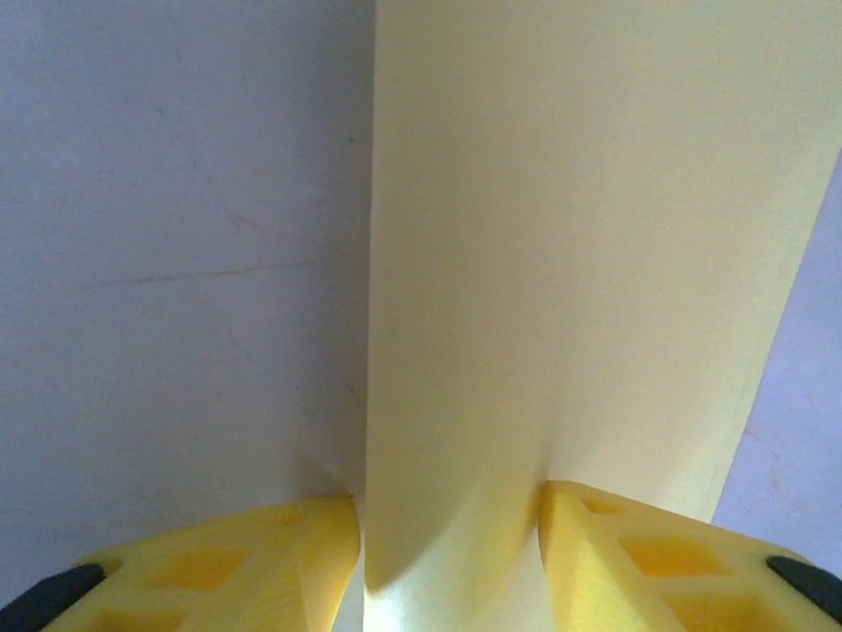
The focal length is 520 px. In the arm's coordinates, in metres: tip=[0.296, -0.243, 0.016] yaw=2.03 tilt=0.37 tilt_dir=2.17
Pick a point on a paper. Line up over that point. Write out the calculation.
Paper: pixel (603, 171)
Where the gripper would land: (430, 508)
Gap right in the image ≈ 0.025 m
Gap up in the image ≈ 0.058 m
Image right, in the arm's axes = (cos(yaw), sin(yaw)) = (cos(2.03), sin(2.03)) = (-0.443, 0.896)
Image up, in the arm's axes = (-sin(yaw), cos(yaw)) = (-0.896, -0.443)
Move = gap right × image right + gap up × image up = 0.025 × (-0.443, 0.896) + 0.058 × (-0.896, -0.443) = (-0.063, -0.003) m
Target = tip + move = (0.296, -0.243) + (-0.063, -0.003) = (0.233, -0.246) m
Length of the move = √((-0.063)² + (-0.003)²) = 0.063 m
Lined up already (within 0.02 m)? 0.063 ≥ 0.02, so no
